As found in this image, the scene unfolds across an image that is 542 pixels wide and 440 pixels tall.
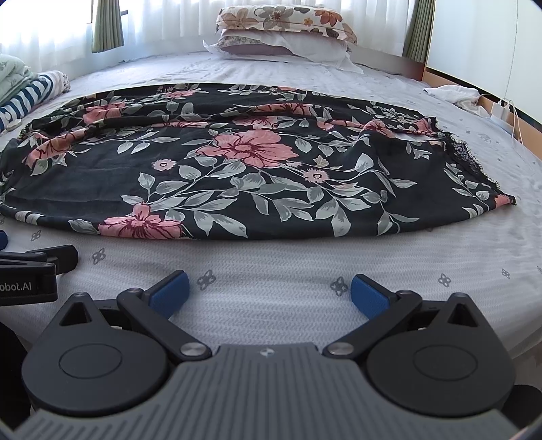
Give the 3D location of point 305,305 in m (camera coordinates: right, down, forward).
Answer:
(0.022, 0.053, 0.139)

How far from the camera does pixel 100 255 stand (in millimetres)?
154

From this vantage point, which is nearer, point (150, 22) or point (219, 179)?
point (219, 179)

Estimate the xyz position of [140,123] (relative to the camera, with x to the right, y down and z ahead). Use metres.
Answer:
(-0.194, -0.139, 0.333)

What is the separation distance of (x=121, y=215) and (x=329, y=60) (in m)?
1.276

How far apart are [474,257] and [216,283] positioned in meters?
0.217

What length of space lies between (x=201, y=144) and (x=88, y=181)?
0.451ft

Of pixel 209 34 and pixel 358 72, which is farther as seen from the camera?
pixel 209 34

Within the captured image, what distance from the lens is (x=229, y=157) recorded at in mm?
260

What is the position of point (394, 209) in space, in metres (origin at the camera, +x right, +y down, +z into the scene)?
(0.111, -0.004, 0.203)

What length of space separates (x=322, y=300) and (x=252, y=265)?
49mm

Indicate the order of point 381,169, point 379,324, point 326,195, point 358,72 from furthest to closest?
point 358,72 → point 381,169 → point 326,195 → point 379,324

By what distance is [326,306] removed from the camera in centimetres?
13.9

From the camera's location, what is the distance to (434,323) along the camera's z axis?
0.062 meters

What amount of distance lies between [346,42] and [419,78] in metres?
0.797

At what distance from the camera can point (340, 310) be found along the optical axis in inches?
5.41

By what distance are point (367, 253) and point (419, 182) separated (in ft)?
0.471

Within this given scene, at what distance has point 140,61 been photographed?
1.292m

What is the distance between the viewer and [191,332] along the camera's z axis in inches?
4.84

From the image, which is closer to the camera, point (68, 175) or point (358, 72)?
point (68, 175)

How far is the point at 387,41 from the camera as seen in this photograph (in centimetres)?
132.3

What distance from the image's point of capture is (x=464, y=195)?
0.800 feet

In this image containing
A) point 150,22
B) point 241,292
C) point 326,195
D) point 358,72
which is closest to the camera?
point 241,292
